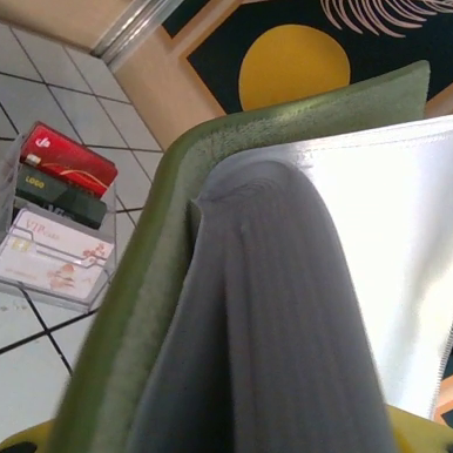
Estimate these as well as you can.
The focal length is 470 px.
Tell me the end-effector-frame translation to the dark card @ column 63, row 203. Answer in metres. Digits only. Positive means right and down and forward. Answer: (-0.146, 0.087, 0.293)
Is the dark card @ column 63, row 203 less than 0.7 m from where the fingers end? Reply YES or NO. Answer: YES
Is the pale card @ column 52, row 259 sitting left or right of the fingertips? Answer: left
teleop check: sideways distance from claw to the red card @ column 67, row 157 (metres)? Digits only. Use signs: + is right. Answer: -0.146
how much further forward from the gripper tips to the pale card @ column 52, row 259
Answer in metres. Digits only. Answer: 0.255
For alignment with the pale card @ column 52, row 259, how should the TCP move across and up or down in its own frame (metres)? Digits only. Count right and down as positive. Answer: (-0.148, 0.120)
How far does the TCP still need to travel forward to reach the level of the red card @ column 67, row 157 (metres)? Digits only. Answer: 0.317
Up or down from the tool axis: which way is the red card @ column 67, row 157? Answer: down
